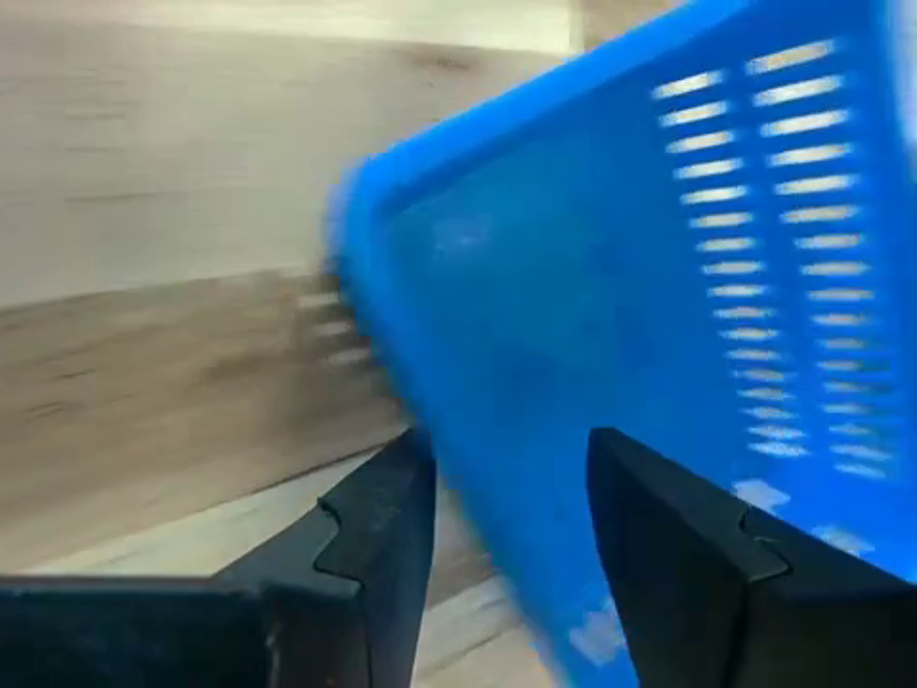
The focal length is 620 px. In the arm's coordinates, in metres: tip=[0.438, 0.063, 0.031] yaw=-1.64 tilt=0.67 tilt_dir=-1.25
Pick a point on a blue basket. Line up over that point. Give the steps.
Blue basket: at (642, 260)
Going straight down, the gripper lands at: (399, 416)
Offset right in the image ≈ 0.066 m
Offset up in the image ≈ 0.037 m
Image right, in the arm's axes = (cos(yaw), sin(yaw)) = (cos(-1.64), sin(-1.64)) = (-0.069, -0.998)
Image up, in the arm's axes = (-sin(yaw), cos(yaw)) = (0.998, -0.069)
Move = offset right × image right + offset up × image up = 0.066 × (-0.069, -0.998) + 0.037 × (0.998, -0.069) = (0.032, -0.068) m
Goal = tip + move = (0.438, 0.063) + (0.032, -0.068) = (0.470, -0.005) m
Distance to move = √(0.032² + (-0.068)²) = 0.075 m
Lined up already (within 0.02 m)? 0.075 ≥ 0.02, so no
